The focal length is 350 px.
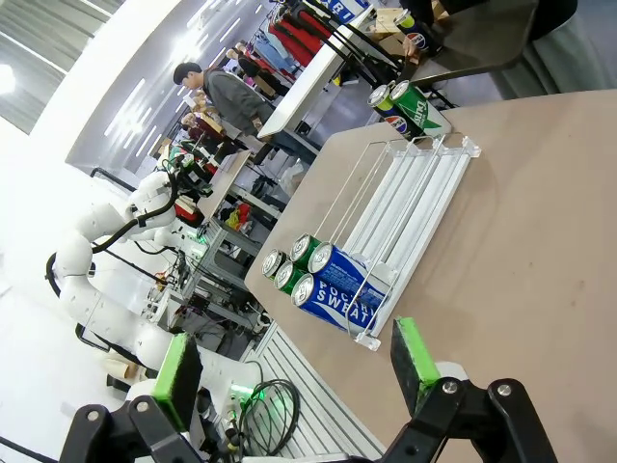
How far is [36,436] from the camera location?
84.49 inches

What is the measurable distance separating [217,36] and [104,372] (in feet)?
14.365

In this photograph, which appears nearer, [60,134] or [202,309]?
[202,309]

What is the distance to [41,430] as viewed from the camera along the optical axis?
7.260 feet

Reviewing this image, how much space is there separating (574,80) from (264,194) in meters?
3.527

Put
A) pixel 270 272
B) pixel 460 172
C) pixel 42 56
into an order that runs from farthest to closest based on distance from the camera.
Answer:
pixel 42 56 > pixel 270 272 > pixel 460 172

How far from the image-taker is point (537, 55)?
705 millimetres

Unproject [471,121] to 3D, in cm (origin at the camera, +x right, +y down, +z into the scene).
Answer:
(31.0, -22.5, 59.2)

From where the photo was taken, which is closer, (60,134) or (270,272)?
(270,272)

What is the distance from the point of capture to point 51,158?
10.206ft

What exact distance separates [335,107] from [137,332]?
13.745ft

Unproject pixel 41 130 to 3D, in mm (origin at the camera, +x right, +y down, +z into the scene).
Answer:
(-3003, -1220, 2985)

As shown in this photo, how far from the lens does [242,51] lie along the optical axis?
4.336 meters

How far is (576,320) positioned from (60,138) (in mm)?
4355

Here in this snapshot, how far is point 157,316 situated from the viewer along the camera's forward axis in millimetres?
2452

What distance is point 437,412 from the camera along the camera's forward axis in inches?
3.57

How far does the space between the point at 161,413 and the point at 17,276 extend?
4044 mm

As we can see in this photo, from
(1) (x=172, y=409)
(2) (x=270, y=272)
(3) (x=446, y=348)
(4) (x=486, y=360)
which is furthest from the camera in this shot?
(2) (x=270, y=272)

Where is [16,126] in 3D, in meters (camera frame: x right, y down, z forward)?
(-3.317, -1.275, 2.820)

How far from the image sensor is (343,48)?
74.81 inches

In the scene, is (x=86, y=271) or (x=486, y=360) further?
(x=86, y=271)

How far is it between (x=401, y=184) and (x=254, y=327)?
2.360 meters

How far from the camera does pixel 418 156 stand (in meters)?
0.670
